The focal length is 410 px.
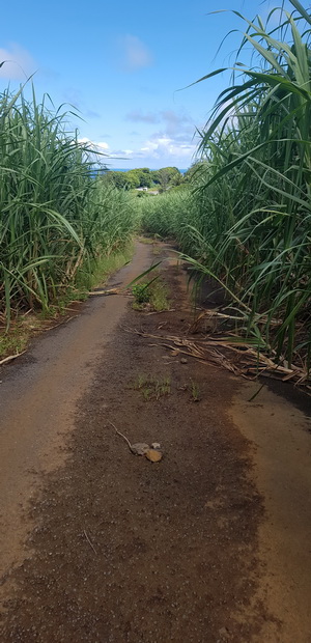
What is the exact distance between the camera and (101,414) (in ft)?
6.15

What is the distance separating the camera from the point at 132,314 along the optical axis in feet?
11.6

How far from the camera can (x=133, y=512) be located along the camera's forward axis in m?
1.30

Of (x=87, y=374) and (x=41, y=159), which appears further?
(x=41, y=159)

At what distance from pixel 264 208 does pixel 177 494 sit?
1.27m

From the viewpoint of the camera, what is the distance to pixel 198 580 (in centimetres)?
106

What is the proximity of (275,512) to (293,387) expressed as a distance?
2.89ft

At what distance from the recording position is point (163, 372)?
7.61ft

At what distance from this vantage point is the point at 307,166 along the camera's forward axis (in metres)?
1.56

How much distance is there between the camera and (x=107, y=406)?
195 centimetres

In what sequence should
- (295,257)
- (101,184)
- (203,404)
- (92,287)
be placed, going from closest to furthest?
1. (295,257)
2. (203,404)
3. (92,287)
4. (101,184)

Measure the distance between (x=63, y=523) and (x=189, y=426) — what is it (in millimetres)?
703

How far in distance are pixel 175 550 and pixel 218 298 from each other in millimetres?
3078

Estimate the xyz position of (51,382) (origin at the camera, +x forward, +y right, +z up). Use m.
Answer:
(2.20, -0.56, -0.33)

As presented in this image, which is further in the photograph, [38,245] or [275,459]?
[38,245]

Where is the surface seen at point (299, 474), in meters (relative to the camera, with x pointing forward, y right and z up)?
(1.44, 0.51, -0.54)

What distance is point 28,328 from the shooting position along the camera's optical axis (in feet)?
9.84

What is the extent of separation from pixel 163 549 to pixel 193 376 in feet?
3.88

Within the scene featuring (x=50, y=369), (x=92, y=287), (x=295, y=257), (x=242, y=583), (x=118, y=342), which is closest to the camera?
(x=242, y=583)

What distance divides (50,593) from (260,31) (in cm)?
181

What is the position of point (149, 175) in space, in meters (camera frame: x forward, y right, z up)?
(46.66, -0.65, 16.66)

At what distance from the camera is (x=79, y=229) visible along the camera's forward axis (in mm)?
3791

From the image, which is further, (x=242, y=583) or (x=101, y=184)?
(x=101, y=184)
